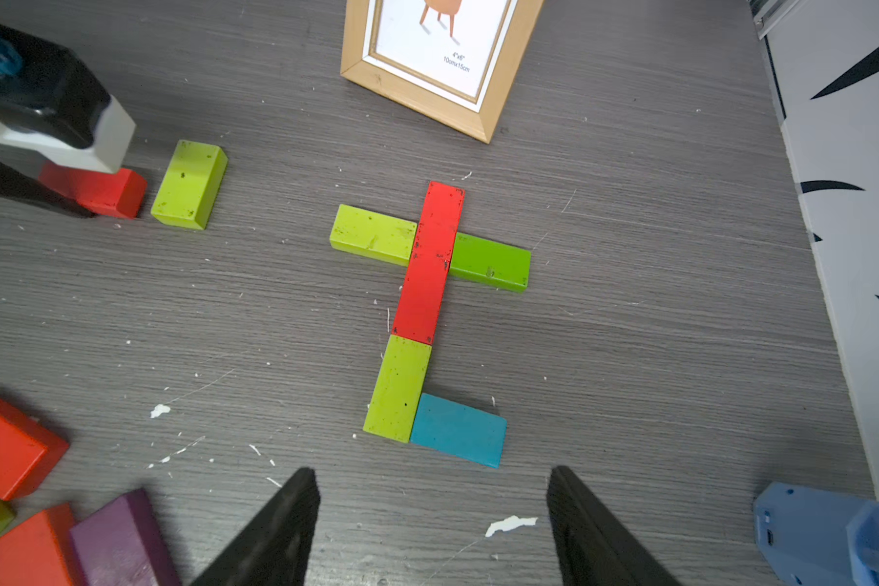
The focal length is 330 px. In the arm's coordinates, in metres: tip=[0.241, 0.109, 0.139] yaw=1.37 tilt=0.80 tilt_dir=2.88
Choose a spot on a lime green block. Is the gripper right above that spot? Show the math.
Lime green block: pixel (187, 194)
Where the gripper would land: (428, 448)
Error right in the picture ≈ -0.175 m
Error up in the picture ≈ 0.157 m
Picture right, in the arm's axes = (cos(yaw), sin(yaw)) = (cos(1.37), sin(1.37)) = (0.199, 0.980)
Picture up, in the arm's axes = (-sin(yaw), cos(yaw)) = (-0.980, 0.199)
Move = error right × picture right + error up × picture up = -0.175 × (0.199, 0.980) + 0.157 × (-0.980, 0.199) = (-0.189, -0.140) m
Goal = tip + move = (0.241, 0.109) + (-0.189, -0.140) = (0.052, -0.031) m
Length of the move = √((-0.189)² + (-0.140)²) = 0.235 m
Lined up (within 0.02 m)? 0.235 ≥ 0.02, so no
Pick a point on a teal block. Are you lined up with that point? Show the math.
Teal block: pixel (464, 432)
Where the gripper would land: (428, 448)
Error right in the picture ≈ 0.022 m
Error up in the picture ≈ 0.009 m
Picture right, in the arm's axes = (cos(yaw), sin(yaw)) = (cos(1.37), sin(1.37)) = (0.199, 0.980)
Picture up, in the arm's axes = (-sin(yaw), cos(yaw)) = (-0.980, 0.199)
Move = error right × picture right + error up × picture up = 0.022 × (0.199, 0.980) + 0.009 × (-0.980, 0.199) = (-0.004, 0.023) m
Goal = tip + move = (0.241, 0.109) + (-0.004, 0.023) = (0.237, 0.132) m
Length of the move = √((-0.004)² + 0.023²) = 0.023 m
Lined up (within 0.02 m)? 0.023 ≥ 0.02, so no
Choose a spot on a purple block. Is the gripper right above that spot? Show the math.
Purple block: pixel (122, 552)
Where the gripper would land: (428, 448)
Error right in the picture ≈ -0.161 m
Error up in the picture ≈ -0.047 m
Picture right, in the arm's axes = (cos(yaw), sin(yaw)) = (cos(1.37), sin(1.37)) = (0.199, 0.980)
Picture up, in the arm's axes = (-sin(yaw), cos(yaw)) = (-0.980, 0.199)
Move = error right × picture right + error up × picture up = -0.161 × (0.199, 0.980) + (-0.047) × (-0.980, 0.199) = (0.014, -0.167) m
Goal = tip + move = (0.241, 0.109) + (0.014, -0.167) = (0.255, -0.058) m
Length of the move = √(0.014² + (-0.167)²) = 0.168 m
Lined up (within 0.02 m)? 0.168 ≥ 0.02, so no
